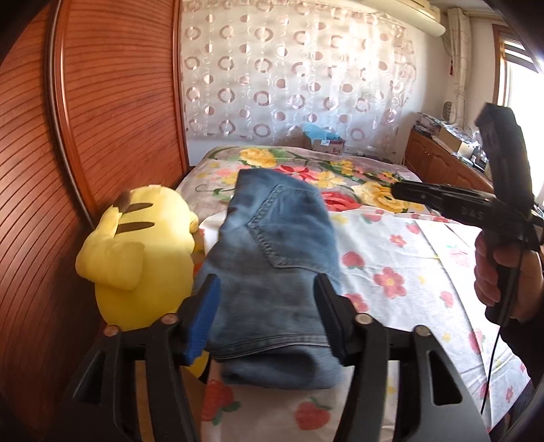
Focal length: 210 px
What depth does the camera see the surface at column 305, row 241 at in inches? 9.4
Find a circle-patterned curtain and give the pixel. column 289, row 78
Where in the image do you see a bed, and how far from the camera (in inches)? column 401, row 258, 11.3 in
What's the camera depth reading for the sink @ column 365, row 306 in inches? can't see any sink
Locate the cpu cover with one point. no cpu cover visible
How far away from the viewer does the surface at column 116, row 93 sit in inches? 16.1
